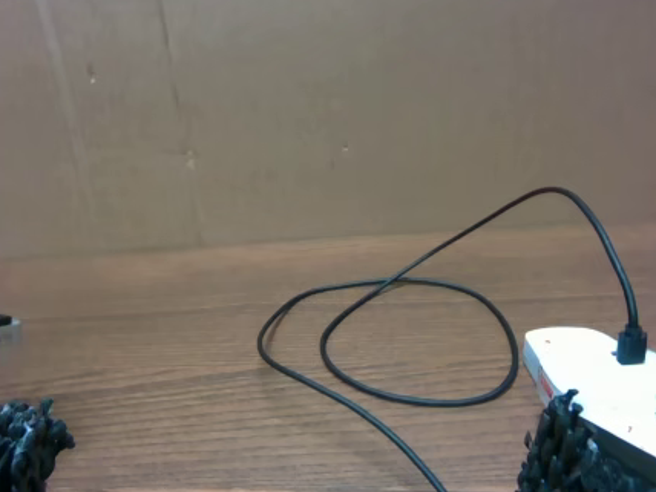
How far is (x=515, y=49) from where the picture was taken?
0.534 metres

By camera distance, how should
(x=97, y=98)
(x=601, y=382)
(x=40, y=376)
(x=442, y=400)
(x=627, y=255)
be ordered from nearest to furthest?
(x=601, y=382)
(x=442, y=400)
(x=40, y=376)
(x=627, y=255)
(x=97, y=98)

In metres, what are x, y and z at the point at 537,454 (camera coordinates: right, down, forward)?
(0.040, 0.040, 0.097)

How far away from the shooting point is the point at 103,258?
63.4 cm

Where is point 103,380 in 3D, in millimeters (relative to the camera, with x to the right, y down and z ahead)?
(-189, 113, 403)

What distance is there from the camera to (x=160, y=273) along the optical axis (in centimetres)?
57.6

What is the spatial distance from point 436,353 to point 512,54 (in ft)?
1.100

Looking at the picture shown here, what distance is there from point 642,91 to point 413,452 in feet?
1.554

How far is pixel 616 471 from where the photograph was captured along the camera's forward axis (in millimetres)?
74

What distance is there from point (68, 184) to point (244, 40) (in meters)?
0.289

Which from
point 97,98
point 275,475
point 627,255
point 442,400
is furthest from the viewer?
point 97,98

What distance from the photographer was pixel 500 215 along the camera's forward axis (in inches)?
23.77

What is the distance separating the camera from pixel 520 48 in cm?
53.4

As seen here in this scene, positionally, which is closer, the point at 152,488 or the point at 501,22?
the point at 152,488

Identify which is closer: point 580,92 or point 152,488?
point 152,488

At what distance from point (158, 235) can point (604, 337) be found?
0.501m

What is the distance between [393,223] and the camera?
61.4cm

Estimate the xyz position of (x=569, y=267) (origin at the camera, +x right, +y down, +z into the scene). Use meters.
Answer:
(0.239, 0.021, 0.509)

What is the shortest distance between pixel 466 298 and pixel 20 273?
545 millimetres

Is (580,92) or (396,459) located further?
(580,92)

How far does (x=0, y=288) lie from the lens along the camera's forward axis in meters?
0.577

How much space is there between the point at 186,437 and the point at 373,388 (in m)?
0.138

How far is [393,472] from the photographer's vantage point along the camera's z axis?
0.993 ft
